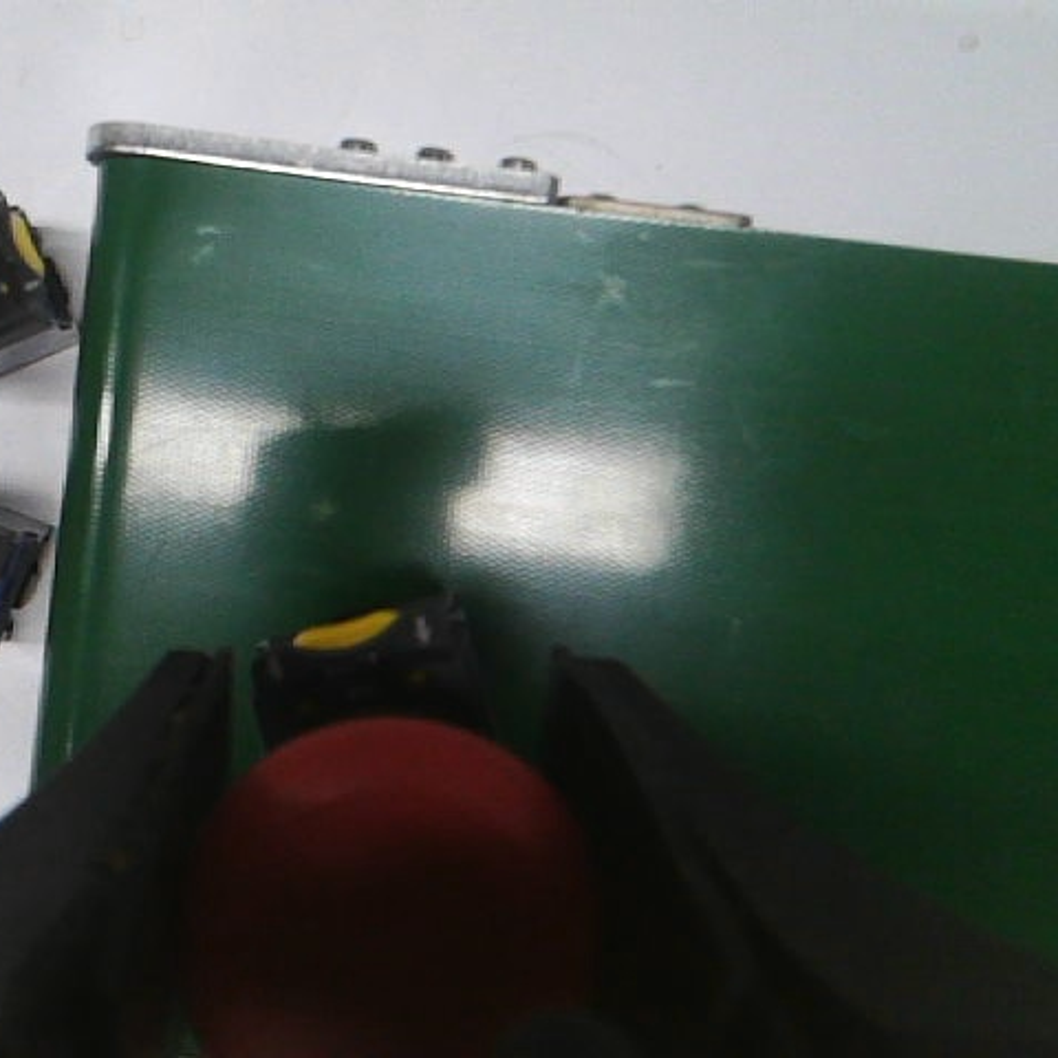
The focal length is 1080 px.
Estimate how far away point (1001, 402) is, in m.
0.186
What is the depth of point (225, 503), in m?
0.187
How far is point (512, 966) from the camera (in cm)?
9.9
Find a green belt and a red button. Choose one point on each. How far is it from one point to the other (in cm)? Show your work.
Green belt: pixel (675, 510), depth ≈ 18.7 cm
Red button: pixel (393, 891), depth ≈ 9.9 cm
Difference in the image plane ≈ 5.8 cm
Depth difference = 18.7 - 9.9 = 8.8 cm
Straight-line distance = √(difference in the image plane² + depth difference²) = √(5.8² + 8.8²) = 10.5 cm
